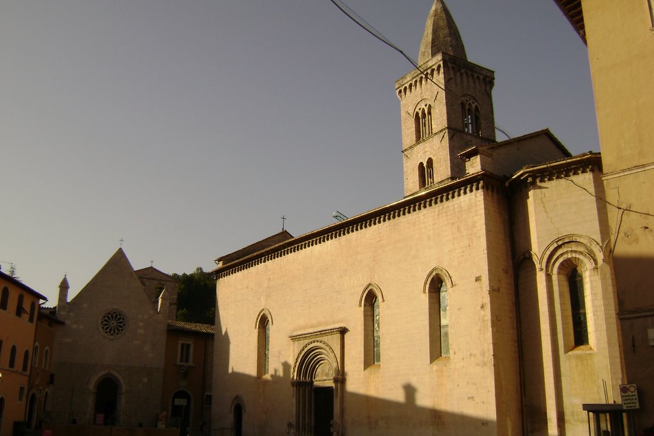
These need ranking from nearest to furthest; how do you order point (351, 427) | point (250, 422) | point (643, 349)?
1. point (643, 349)
2. point (351, 427)
3. point (250, 422)

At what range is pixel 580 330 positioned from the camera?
17500 millimetres

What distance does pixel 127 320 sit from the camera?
3375 centimetres

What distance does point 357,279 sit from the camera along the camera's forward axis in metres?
23.4

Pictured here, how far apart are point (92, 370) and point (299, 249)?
1389cm

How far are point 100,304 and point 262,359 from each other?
35.0 ft

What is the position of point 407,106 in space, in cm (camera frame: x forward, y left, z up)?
(4303, -564, 776)

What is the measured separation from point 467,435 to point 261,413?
38.9ft

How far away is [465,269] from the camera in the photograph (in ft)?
63.2

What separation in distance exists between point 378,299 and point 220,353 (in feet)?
40.3

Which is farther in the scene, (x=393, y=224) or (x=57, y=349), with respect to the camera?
(x=57, y=349)

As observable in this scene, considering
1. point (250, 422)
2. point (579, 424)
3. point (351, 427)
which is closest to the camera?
point (579, 424)

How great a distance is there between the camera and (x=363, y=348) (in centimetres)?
2239

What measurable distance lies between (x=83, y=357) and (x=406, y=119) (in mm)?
25414

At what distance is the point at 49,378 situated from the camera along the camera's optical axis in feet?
101

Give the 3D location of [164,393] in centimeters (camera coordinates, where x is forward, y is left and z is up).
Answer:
(3388, 893, -965)

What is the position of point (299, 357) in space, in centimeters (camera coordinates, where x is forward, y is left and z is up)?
(2525, 114, -573)

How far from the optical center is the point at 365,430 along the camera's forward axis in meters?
21.5

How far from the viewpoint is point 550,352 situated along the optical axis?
17469 mm

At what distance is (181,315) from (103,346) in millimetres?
26763

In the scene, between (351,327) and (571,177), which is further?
(351,327)

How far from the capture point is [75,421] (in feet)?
101

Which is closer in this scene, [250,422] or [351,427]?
[351,427]
